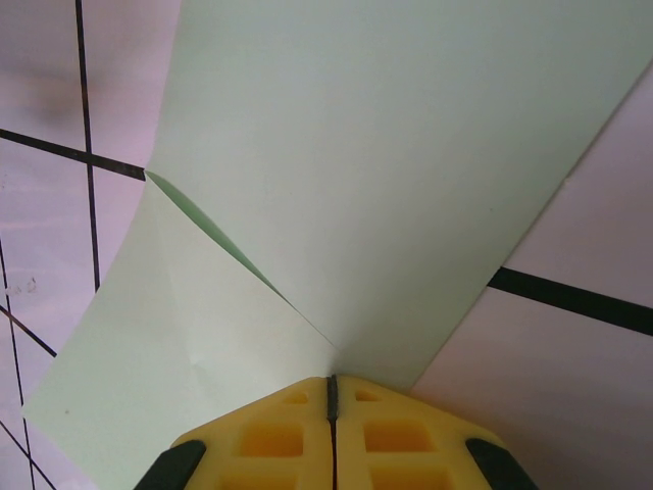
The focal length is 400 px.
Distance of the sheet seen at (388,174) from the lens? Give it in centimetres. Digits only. 7.6
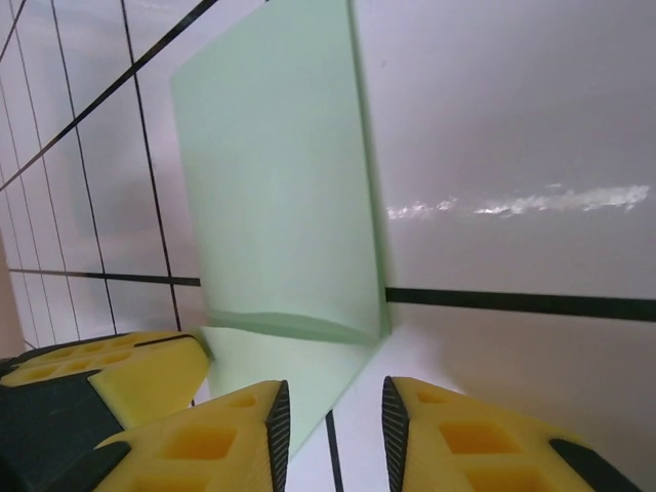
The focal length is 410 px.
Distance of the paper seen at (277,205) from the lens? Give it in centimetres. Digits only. 13.1
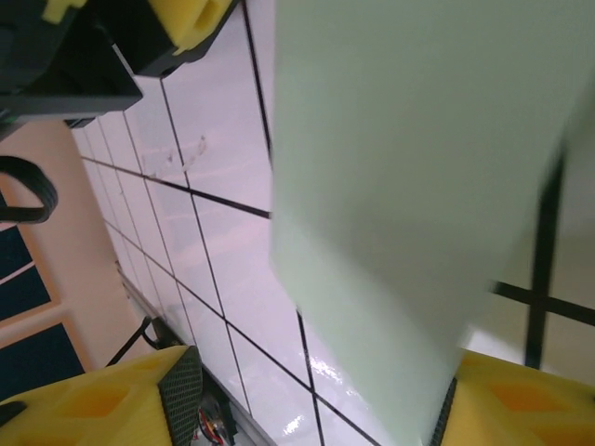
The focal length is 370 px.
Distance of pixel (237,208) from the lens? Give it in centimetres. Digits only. 19.0
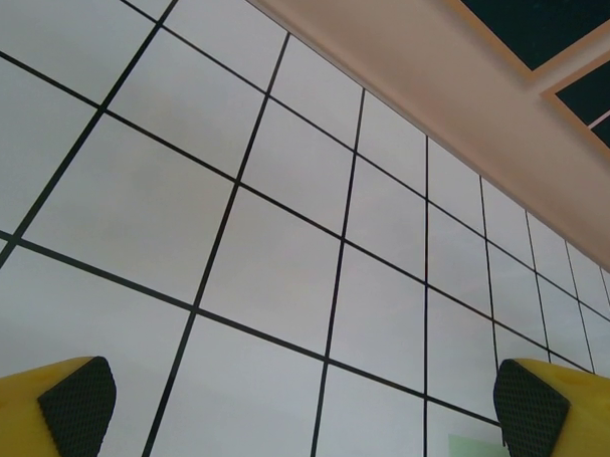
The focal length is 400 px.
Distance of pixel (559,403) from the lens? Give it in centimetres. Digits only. 7.3
